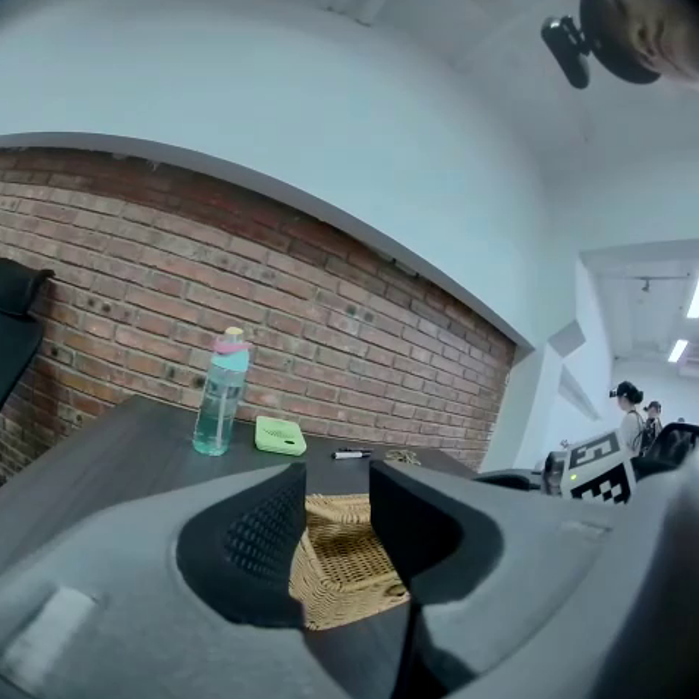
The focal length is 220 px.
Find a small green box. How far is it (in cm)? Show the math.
Position in the image: (280, 437)
Edge pixels: (256, 432), (304, 440)
Apparent span = √((304 - 256)² + (440 - 432)²) = 49 px
Real span ≈ 12.9 cm
Depth = focal length × real span / apparent span = 220 × 12.9 / 49 = 57.9 cm
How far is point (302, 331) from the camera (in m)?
0.685
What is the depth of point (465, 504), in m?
0.062
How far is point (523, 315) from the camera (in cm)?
97.7
